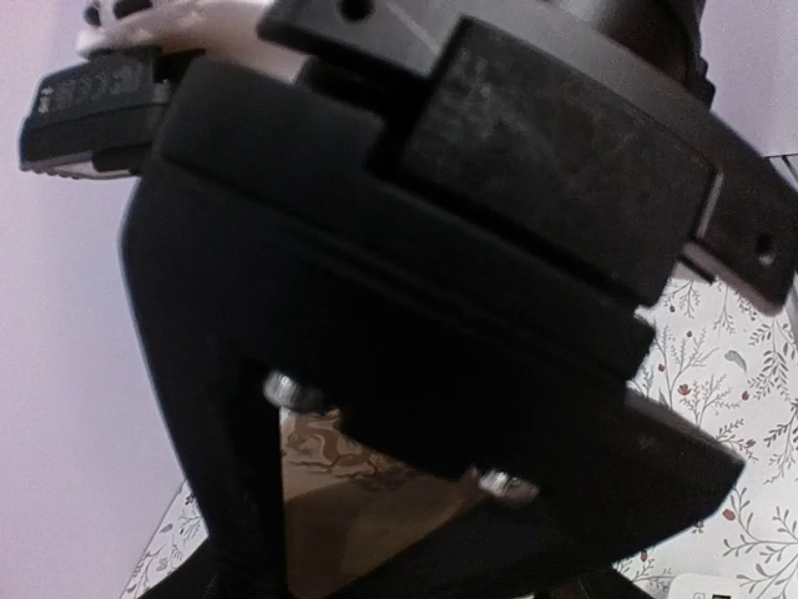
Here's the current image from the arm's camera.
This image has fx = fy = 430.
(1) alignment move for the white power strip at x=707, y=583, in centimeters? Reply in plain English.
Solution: The end effector points straight at the white power strip at x=707, y=583 after shifting 21.2 cm right and 17.1 cm down.
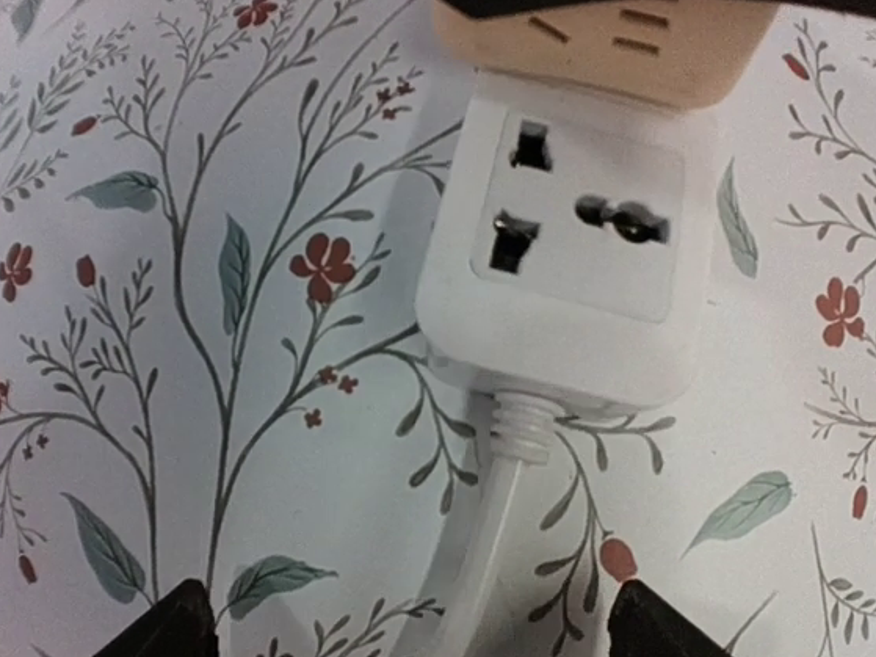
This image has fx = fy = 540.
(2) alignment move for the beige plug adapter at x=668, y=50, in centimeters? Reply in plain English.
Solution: The end effector points straight at the beige plug adapter after shifting 4.1 cm right and 9.9 cm up.
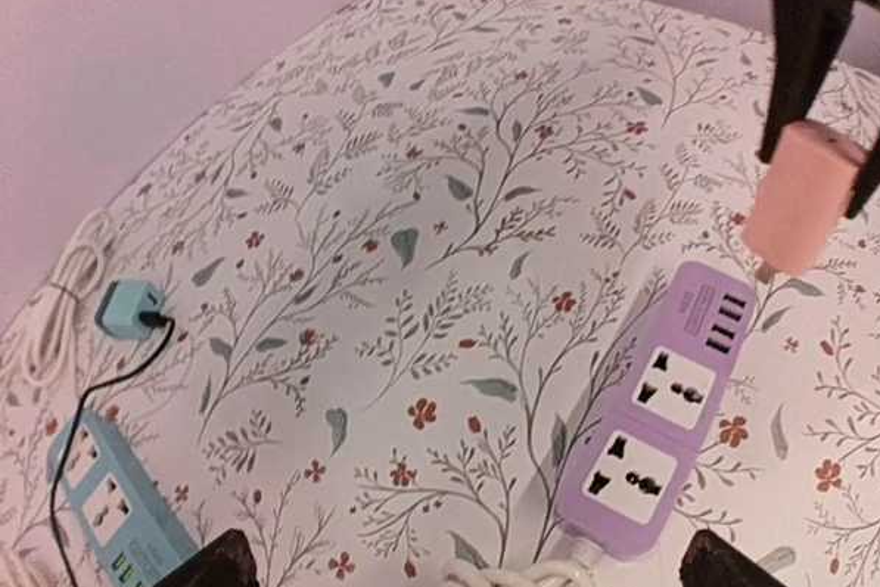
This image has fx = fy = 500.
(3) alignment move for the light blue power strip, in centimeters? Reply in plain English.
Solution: The end effector points straight at the light blue power strip after shifting 18.2 cm left and 11.7 cm down.
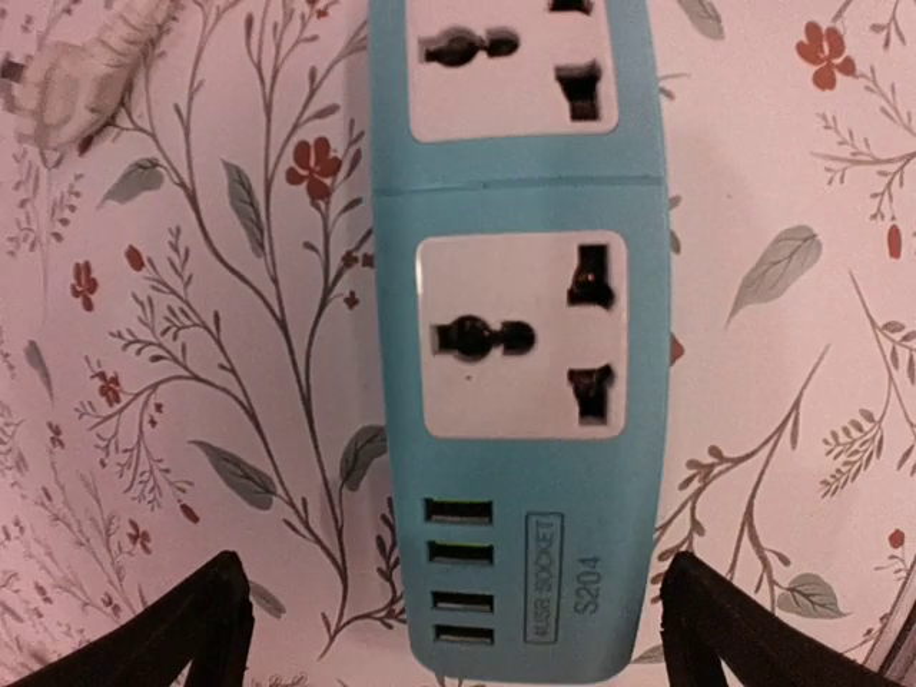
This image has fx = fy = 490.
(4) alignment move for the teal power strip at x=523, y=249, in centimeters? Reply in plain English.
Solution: The end effector points straight at the teal power strip after shifting 1.1 cm right and 6.7 cm up.
